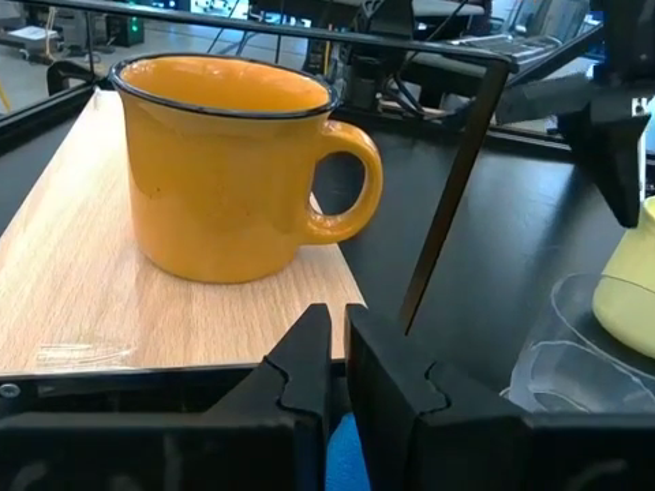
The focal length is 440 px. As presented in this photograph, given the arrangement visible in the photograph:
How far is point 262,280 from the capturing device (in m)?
0.241

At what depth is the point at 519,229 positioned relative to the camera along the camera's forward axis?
0.443 metres

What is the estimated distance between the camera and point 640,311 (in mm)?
226

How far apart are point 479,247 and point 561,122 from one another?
0.463 ft

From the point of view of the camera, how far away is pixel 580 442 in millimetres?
37

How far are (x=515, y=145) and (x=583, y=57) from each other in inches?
5.35

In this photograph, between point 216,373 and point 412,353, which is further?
point 216,373

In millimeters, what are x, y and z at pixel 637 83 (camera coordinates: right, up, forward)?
(174, 91, 260)

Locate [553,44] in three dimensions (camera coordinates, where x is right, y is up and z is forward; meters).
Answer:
(0.523, 0.468, 1.064)

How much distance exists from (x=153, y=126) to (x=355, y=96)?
527 mm

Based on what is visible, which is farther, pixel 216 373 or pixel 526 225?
pixel 526 225

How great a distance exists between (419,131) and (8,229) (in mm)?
543

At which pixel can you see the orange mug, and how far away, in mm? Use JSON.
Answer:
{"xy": [227, 164], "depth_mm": 189}

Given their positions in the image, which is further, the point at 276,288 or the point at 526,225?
the point at 526,225

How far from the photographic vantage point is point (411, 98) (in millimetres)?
655

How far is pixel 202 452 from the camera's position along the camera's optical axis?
35 millimetres

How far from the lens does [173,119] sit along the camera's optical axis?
0.175 meters

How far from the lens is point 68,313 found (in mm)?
195
